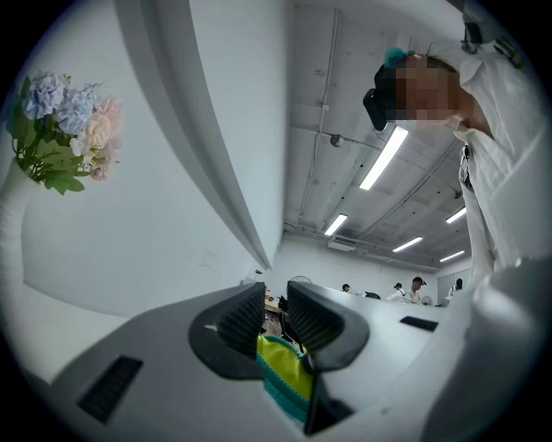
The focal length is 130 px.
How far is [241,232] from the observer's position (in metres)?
1.429

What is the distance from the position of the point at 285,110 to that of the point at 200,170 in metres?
1.339

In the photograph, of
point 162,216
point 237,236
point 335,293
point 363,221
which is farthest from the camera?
point 363,221

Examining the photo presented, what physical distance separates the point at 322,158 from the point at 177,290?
2.721 m

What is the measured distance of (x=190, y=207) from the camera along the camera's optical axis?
62.7cm

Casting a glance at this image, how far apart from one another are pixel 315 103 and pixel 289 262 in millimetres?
4733

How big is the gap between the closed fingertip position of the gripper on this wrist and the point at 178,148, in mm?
660

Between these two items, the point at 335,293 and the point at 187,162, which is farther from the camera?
the point at 187,162

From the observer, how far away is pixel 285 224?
491.4 cm

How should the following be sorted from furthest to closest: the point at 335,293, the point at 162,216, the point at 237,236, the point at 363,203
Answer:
the point at 363,203 > the point at 237,236 > the point at 162,216 > the point at 335,293

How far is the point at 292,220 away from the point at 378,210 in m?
2.629

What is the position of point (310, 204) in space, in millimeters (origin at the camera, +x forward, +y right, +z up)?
(3625, 949, 486)

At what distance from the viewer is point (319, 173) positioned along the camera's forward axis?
259.1cm

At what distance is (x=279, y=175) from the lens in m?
1.886

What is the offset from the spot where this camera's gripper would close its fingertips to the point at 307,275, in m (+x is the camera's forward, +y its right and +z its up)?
(4.486, 1.141, -1.982)

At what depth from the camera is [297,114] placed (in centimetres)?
152.4

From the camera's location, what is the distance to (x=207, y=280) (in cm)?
94.3

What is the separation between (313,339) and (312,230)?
4.817 metres

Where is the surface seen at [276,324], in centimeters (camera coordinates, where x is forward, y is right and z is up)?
(292.4, -0.4, -271.3)

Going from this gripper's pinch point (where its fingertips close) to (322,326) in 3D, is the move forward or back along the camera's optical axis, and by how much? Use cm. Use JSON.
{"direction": "back", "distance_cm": 4.7}

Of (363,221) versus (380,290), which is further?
(380,290)

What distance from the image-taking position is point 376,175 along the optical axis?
1734 mm

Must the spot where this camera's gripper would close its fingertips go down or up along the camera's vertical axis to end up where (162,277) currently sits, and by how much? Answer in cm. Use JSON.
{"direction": "down", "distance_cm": 23.1}

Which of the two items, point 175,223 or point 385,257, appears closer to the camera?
point 175,223

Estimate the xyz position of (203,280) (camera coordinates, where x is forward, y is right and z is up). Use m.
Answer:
(0.895, -0.567, -0.468)

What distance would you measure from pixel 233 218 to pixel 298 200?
2.493 metres

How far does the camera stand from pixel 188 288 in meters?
0.720
